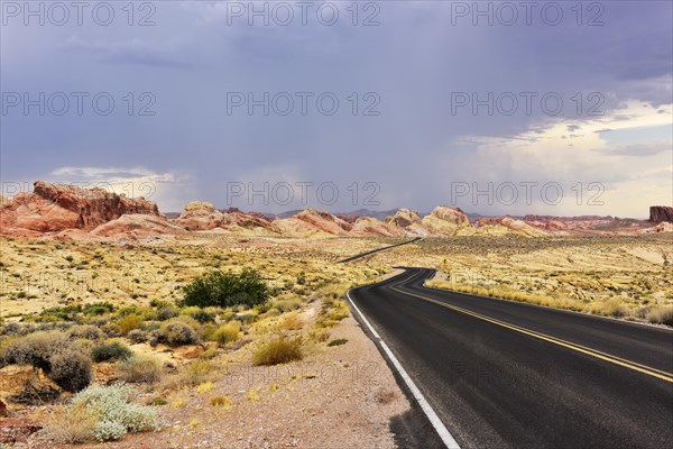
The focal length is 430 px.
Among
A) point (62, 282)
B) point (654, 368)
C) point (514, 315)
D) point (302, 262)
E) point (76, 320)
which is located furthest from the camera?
point (302, 262)

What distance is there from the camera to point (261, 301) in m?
29.1

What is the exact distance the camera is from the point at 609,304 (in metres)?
19.6

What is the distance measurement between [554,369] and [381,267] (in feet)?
225

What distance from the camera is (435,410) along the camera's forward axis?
6633 mm

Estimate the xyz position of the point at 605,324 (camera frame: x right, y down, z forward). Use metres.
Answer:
(9.34, 3.49, 14.95)

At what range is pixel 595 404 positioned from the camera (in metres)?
6.51

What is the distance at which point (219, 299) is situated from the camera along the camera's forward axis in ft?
91.7

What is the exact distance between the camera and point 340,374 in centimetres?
969

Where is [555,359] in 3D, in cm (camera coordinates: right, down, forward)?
(477, 294, 935)

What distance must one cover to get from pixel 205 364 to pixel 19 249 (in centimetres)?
4109

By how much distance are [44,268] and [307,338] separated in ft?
111

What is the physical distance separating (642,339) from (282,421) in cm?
1047

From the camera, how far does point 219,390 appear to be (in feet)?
31.7

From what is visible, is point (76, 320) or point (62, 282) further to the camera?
point (62, 282)

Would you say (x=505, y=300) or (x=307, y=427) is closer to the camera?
(x=307, y=427)

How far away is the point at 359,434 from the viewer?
6.05 m

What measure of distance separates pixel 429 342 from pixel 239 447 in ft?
23.9

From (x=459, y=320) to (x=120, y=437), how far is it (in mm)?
12380

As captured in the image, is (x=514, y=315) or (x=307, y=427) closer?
(x=307, y=427)

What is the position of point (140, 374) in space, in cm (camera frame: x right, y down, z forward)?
(-522, 400, 1147)

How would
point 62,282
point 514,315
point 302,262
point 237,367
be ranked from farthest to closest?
point 302,262
point 62,282
point 514,315
point 237,367

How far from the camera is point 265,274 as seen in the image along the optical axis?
47438 millimetres
